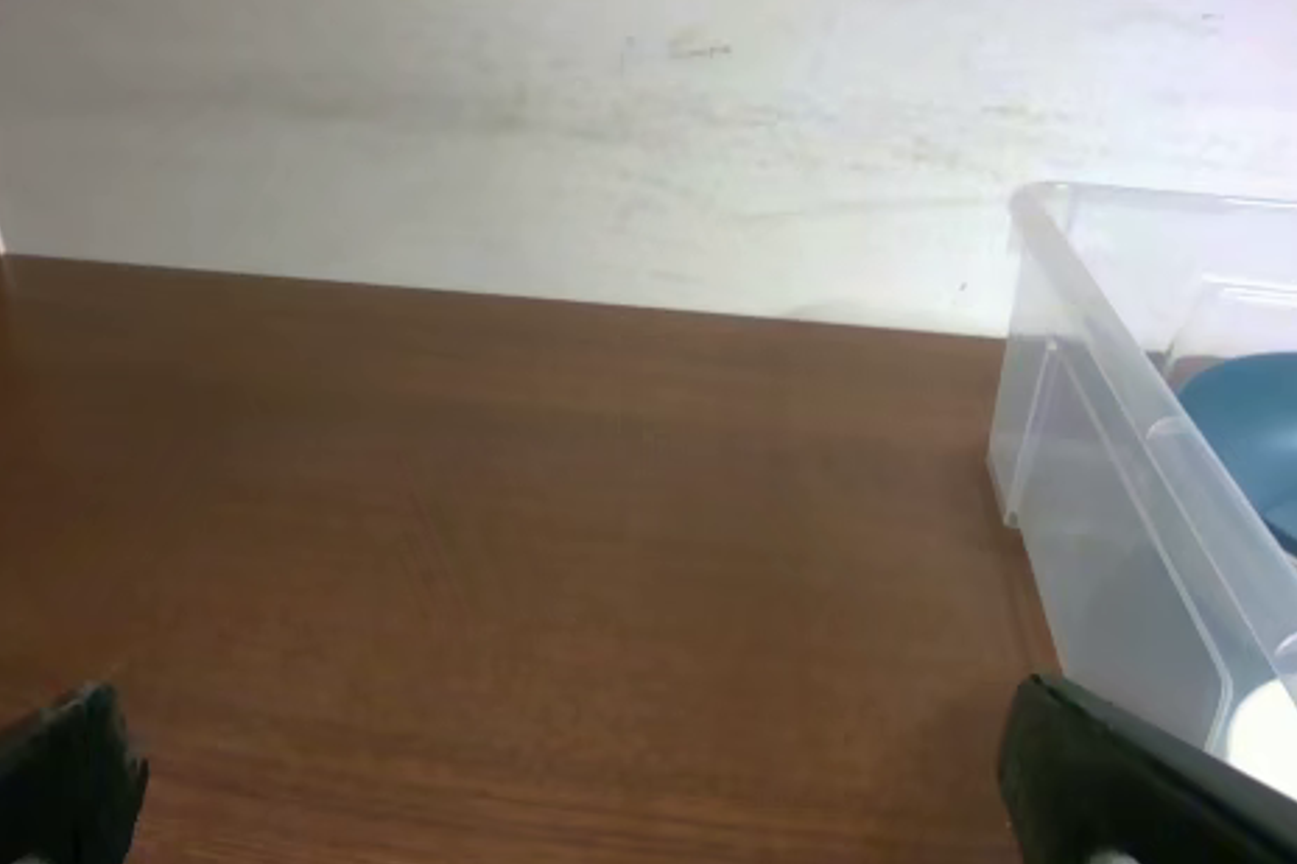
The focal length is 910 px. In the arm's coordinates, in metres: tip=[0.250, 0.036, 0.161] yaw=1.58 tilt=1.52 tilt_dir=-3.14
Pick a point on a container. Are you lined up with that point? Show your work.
Container: pixel (1169, 281)
Spot straight below the gripper: below the picture
Gap right in the picture ≈ 0.282 m
Gap up in the picture ≈ 0.334 m
Picture right, in the arm's axes = (cos(yaw), sin(yaw)) = (cos(1.58), sin(1.58)) = (-0.009, 1.000)
Picture up, in the arm's axes = (-sin(yaw), cos(yaw)) = (-1.000, -0.009)
Move = gap right × picture right + gap up × picture up = 0.282 × (-0.009, 1.000) + 0.334 × (-1.000, -0.009) = (-0.337, 0.279) m
New position = tip + move = (0.250, 0.036) + (-0.337, 0.279) = (-0.087, 0.315) m
Length of the move = √((-0.337)² + 0.279²) = 0.438 m
Lined up (within 0.02 m)? 0.438 ≥ 0.02, so no
